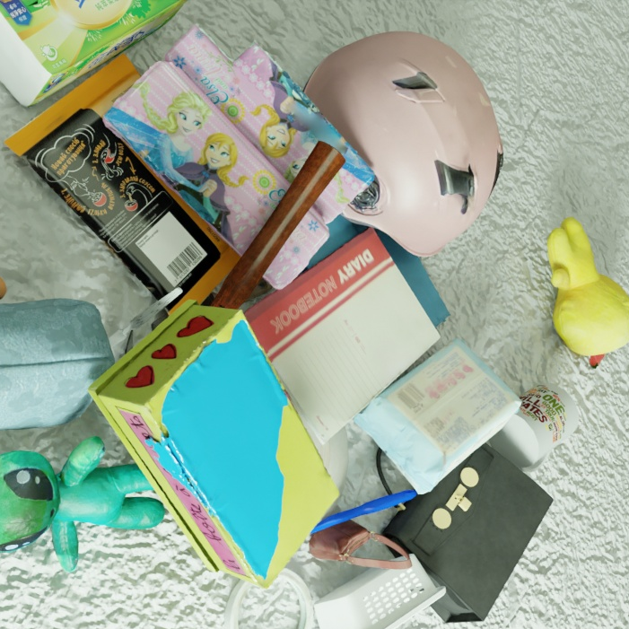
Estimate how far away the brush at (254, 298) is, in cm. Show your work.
Opposite edges: (155, 315), (274, 290)
True size parallel to the image plane ≈ 12.0 cm
Apparent size = √((274 - 155)² + (315 - 290)²) = 122 px
Focal length ≈ 820 px
Depth = focal length × true size / apparent size = 820 × 12.0 / 122 = 80.7 cm
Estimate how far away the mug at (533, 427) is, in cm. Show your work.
Opposite edges: (564, 391), (510, 460)
True size parallel to the image plane ≈ 11.0 cm
Apparent size = √((564 - 510)² + (460 - 391)²) = 88 px
Depth = focal length × true size / apparent size = 820 × 11.0 / 88 = 102.5 cm
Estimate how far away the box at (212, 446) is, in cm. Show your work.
Opposite edges: (152, 332), (298, 550)
True size parallel to the image plane ≈ 21.8 cm
Apparent size = √((298 - 152)² + (550 - 332)²) = 262 px
Depth = focal length × true size / apparent size = 820 × 21.8 / 262 = 68.2 cm
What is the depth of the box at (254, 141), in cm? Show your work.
Opposite edges: (153, 64), (329, 235)
True size parallel to the image plane ≈ 23.3 cm
Apparent size = √((329 - 153)² + (235 - 64)²) = 245 px
Depth = focal length × true size / apparent size = 820 × 23.3 / 245 = 78.0 cm
